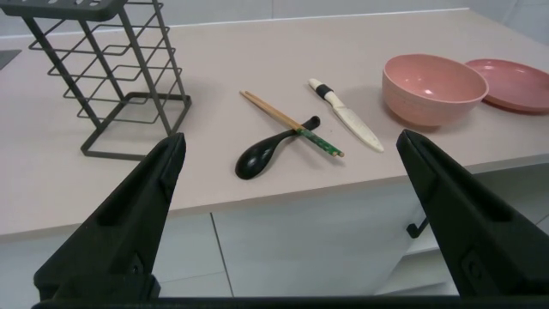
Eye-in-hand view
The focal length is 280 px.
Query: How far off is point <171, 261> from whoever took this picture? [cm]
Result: 44.3cm
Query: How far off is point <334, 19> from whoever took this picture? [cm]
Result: 80.2cm
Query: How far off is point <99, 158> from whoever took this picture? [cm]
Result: 39.6cm
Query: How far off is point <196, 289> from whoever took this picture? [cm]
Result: 54.1cm
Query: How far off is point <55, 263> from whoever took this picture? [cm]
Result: 6.7cm
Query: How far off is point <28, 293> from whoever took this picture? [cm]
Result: 42.7cm
